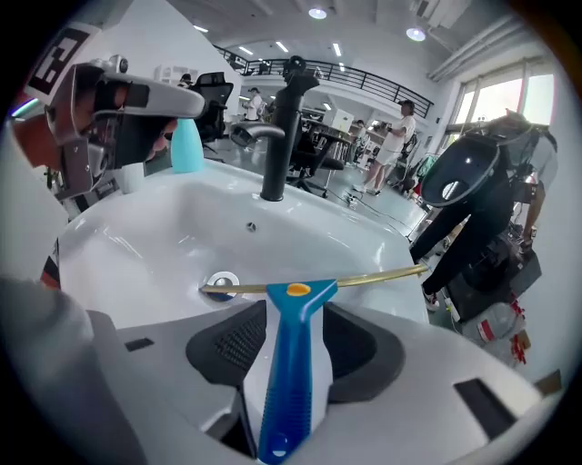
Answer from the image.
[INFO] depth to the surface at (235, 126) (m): 0.13
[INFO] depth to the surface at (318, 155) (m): 0.98
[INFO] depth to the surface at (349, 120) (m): 1.39
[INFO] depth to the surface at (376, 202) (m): 2.15
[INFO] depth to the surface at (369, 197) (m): 2.21
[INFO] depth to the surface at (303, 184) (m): 1.38
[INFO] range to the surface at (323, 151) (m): 0.94
